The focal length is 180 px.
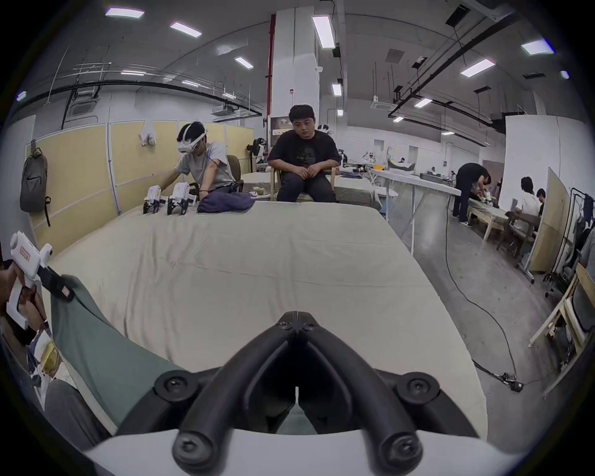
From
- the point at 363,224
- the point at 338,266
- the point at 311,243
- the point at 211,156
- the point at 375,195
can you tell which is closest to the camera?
the point at 338,266

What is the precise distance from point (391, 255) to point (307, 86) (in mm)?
4284

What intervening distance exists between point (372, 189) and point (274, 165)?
39.75 inches

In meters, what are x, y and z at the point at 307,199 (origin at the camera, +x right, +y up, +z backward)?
(0.083, 0.328, -1.438)

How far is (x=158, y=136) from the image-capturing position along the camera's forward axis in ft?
4.565

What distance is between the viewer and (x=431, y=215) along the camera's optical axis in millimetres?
2664

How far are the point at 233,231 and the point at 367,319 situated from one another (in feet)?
1.889

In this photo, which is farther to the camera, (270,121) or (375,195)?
(270,121)

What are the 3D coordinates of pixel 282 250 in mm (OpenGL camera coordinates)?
(-47, -37, -553)

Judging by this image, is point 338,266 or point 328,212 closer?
point 338,266

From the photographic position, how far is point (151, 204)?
970 mm

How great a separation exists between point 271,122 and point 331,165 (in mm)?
2874

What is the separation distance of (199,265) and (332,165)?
1.295 meters

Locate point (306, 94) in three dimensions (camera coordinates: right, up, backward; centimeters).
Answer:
(18.9, 324.4, -310.5)

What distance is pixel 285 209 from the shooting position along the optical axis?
36.22 inches

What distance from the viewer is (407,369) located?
0.199 metres

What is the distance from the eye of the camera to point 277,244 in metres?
0.583

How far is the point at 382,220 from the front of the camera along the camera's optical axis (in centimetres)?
81.0

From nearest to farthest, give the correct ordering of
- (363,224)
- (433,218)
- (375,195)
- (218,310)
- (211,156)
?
1. (218,310)
2. (363,224)
3. (211,156)
4. (375,195)
5. (433,218)

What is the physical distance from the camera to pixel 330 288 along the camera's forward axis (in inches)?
15.63

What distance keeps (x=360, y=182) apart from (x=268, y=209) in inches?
59.75

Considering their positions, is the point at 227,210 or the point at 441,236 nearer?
the point at 227,210

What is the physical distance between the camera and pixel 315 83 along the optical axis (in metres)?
2.961
